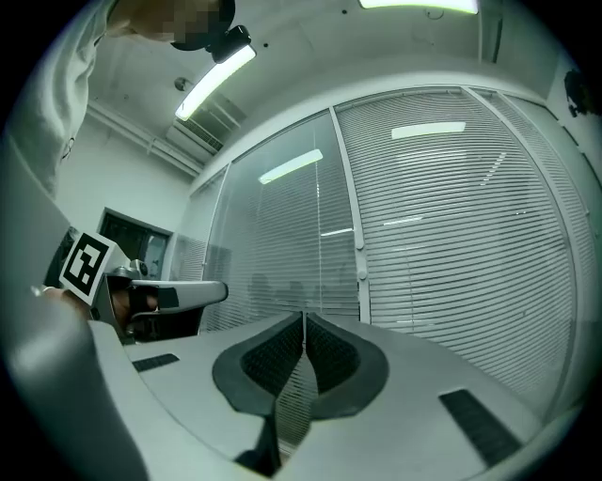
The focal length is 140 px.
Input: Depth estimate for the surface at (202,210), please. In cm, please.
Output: Roughly 137 cm from the viewpoint.
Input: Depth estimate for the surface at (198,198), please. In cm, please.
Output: Roughly 161 cm from the viewpoint.
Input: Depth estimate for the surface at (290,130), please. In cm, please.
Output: Roughly 106 cm from the viewpoint.
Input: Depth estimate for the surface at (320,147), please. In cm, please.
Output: Roughly 82 cm from the viewpoint.
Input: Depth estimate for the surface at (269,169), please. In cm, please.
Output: Roughly 99 cm from the viewpoint.
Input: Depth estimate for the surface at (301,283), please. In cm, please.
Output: Roughly 61 cm from the viewpoint.
